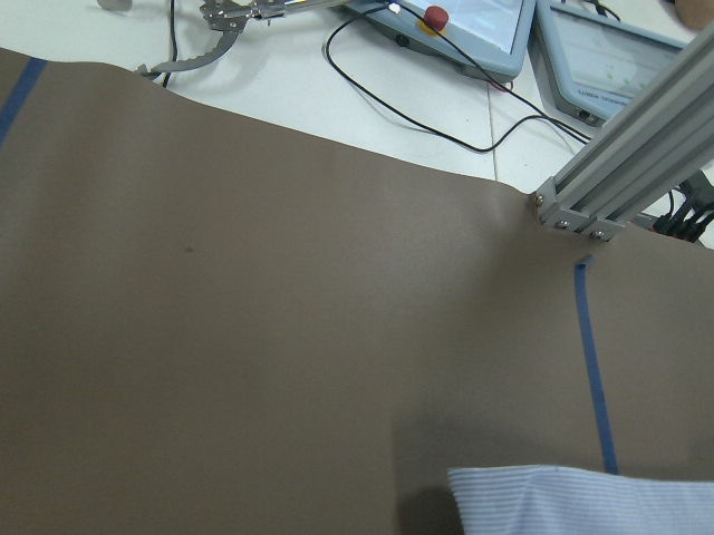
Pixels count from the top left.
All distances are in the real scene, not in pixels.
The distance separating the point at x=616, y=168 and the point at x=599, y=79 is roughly 16.7 in.
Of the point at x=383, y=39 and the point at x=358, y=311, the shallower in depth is the point at x=358, y=311.
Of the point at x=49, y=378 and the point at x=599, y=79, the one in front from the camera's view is the point at x=49, y=378.
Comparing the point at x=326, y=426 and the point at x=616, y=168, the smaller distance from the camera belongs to the point at x=326, y=426.
